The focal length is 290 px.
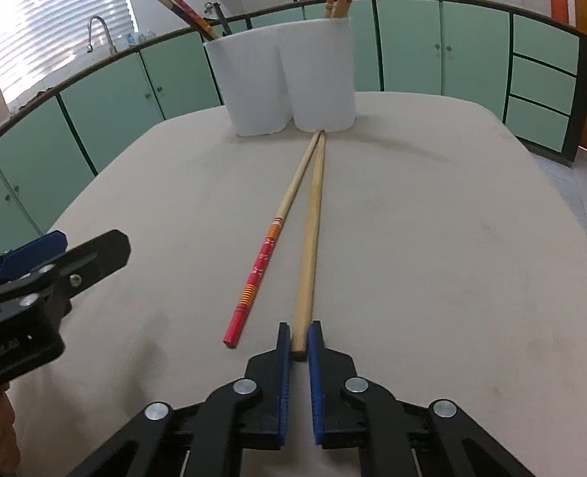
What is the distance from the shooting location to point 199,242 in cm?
19.3

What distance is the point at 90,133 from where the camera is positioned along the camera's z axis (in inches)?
44.01

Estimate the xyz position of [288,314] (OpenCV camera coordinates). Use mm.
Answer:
(-2, 38, 139)

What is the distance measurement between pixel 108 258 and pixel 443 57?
5.414ft

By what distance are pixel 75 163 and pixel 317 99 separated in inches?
56.39

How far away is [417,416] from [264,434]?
4.3 cm

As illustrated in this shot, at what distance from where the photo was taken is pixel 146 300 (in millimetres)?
163

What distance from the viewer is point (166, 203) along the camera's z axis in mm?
246

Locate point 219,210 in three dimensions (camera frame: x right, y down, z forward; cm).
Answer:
(-5.7, -2.2, 21.7)

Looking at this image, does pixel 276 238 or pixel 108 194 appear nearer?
pixel 276 238

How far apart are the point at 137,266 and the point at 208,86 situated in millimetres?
1785

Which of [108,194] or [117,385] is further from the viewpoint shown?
[108,194]

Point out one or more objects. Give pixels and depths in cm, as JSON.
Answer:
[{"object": "red-handled chopstick", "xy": [272, 243], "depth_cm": 17.5}, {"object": "beige tabletop", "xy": [461, 243], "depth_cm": 15.1}, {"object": "white two-compartment utensil holder", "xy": [289, 79], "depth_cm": 25.9}, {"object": "plain wooden chopstick", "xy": [312, 238], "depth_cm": 17.1}]

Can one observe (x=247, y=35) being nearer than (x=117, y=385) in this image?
No

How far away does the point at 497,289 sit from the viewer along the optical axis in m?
0.122

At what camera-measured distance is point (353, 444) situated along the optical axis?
0.062 meters

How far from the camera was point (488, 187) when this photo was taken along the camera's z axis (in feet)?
0.607

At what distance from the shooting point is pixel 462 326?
0.374 feet
